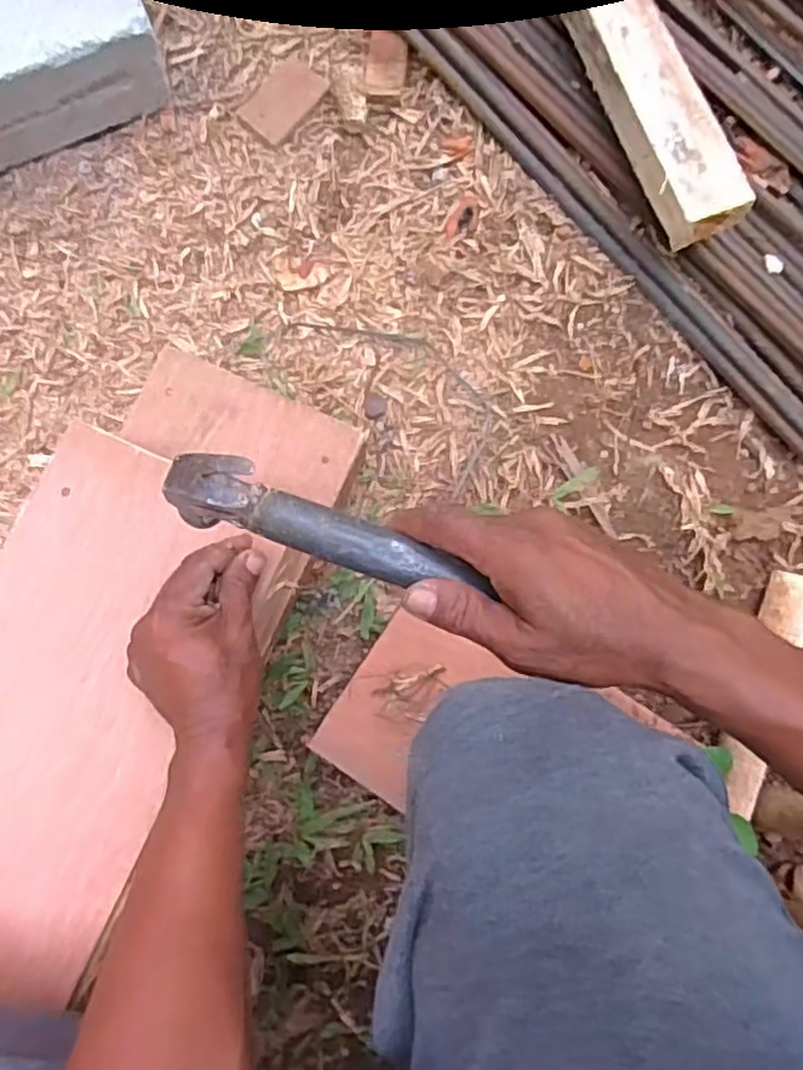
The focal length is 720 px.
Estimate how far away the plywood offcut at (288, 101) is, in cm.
69.2
